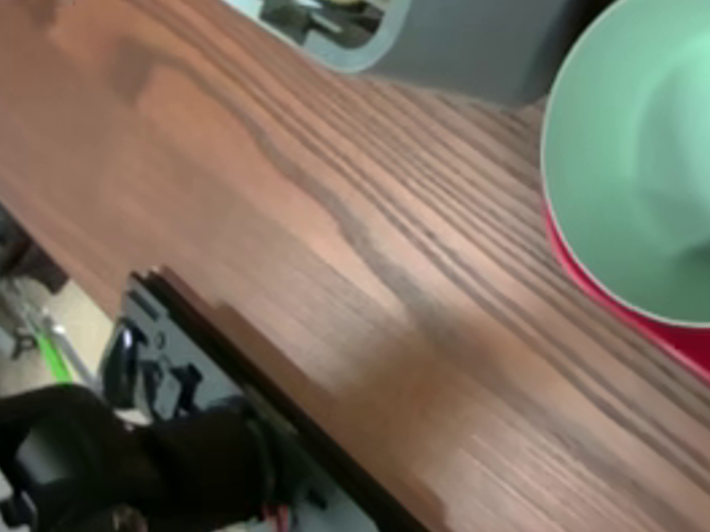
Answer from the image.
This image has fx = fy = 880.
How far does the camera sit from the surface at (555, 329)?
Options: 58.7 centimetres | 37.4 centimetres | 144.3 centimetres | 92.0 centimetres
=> 37.4 centimetres
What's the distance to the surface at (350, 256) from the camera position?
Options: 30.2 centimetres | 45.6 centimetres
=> 45.6 centimetres
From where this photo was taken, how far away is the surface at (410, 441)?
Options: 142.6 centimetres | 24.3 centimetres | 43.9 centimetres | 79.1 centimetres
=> 43.9 centimetres
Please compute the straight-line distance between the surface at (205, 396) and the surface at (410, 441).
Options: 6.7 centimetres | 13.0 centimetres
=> 13.0 centimetres
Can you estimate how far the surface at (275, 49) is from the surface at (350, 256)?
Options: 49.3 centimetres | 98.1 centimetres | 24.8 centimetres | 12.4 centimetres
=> 12.4 centimetres
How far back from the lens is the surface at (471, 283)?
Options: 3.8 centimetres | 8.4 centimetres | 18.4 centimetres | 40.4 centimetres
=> 40.4 centimetres
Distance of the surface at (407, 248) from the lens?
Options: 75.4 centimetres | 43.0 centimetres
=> 43.0 centimetres
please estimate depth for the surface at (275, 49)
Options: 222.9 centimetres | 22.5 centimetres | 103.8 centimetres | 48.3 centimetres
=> 48.3 centimetres
